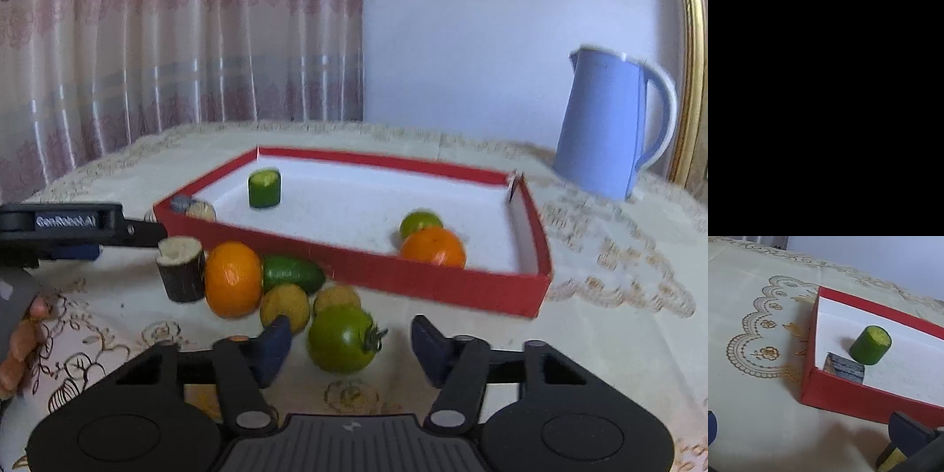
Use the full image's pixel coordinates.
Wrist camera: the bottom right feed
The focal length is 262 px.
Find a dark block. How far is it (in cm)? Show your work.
Pixel: (844, 368)
Edges: (825, 361), (863, 376)
Span in pixels = sqrt((863 - 825)^2 + (376 - 361)^2) = 41 px
Actual span ≈ 3.1 cm
Distance = focal length * actual span / span in pixels = 262 * 3.1 / 41 = 19.8 cm
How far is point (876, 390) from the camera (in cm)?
17.8
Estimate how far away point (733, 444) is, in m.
0.147
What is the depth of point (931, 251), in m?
1.012
